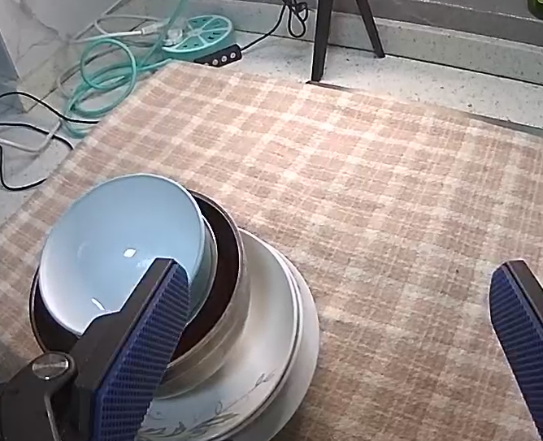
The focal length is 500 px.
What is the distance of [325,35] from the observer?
1.955 ft

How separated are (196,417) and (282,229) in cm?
18.8

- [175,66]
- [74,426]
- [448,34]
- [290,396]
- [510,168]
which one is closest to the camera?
[74,426]

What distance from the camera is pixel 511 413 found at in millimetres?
296

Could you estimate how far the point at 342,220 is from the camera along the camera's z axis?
43.0 centimetres

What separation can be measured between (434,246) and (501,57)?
1.077 ft

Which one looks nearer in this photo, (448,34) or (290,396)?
(290,396)

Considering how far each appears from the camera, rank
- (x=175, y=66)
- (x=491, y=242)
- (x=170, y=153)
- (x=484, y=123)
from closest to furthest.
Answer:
1. (x=491, y=242)
2. (x=484, y=123)
3. (x=170, y=153)
4. (x=175, y=66)

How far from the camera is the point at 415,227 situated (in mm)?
410

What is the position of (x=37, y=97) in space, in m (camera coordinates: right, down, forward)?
(-0.371, -0.175, 0.710)

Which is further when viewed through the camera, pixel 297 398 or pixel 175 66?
pixel 175 66

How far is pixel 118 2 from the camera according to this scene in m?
0.793

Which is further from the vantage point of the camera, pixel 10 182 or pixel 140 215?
pixel 10 182

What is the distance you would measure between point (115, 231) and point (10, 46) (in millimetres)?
514

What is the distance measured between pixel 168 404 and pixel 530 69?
0.560 metres

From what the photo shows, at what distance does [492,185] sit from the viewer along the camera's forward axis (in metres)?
0.425

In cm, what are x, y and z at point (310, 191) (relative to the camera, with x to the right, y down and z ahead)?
(3.6, -2.7, 45.9)

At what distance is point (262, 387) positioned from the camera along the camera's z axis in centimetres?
30.7

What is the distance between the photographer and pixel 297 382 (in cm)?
31.0

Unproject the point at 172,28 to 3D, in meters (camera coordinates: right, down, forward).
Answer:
(-0.152, -0.277, 0.694)

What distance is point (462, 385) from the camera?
31.9 cm

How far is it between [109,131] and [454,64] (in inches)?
17.73

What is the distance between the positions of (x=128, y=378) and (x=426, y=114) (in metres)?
0.474
